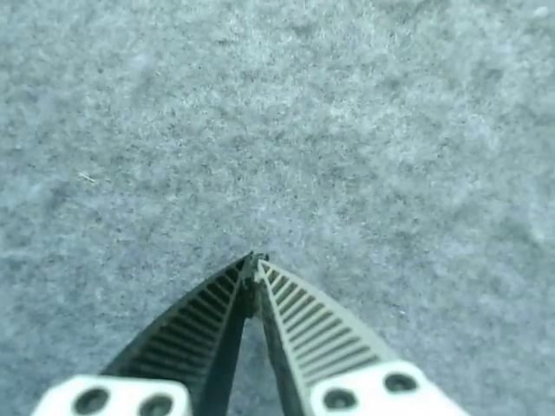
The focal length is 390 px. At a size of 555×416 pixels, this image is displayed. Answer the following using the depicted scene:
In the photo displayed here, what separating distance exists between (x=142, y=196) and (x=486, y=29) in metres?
0.14

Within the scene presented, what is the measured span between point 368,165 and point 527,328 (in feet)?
0.25

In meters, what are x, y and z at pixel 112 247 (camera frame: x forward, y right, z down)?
(0.137, -0.057, 0.014)

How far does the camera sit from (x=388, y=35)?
0.14 meters

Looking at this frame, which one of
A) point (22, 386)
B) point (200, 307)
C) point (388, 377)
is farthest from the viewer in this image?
point (22, 386)

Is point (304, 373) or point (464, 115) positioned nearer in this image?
point (304, 373)

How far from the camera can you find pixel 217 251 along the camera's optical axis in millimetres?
136

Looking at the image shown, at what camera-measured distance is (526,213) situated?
0.443ft

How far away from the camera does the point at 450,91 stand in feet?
0.46

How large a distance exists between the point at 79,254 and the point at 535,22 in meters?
0.18

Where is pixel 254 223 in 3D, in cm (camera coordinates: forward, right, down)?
(13.7, -0.8, 0.5)

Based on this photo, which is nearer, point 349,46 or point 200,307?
point 200,307

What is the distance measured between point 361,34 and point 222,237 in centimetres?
8.8

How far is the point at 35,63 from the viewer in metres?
0.14

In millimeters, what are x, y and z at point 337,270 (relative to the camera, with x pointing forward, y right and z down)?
(135, 21, 22)

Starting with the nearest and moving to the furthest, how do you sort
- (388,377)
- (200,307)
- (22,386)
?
(388,377), (200,307), (22,386)

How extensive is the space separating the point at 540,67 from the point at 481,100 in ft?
0.08

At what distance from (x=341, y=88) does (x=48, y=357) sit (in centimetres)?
13.7

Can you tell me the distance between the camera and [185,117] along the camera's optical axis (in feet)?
0.46

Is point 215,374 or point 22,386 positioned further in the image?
point 22,386

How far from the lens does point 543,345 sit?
0.431 feet

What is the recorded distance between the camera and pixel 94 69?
0.14m

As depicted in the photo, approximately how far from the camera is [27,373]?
0.13 m
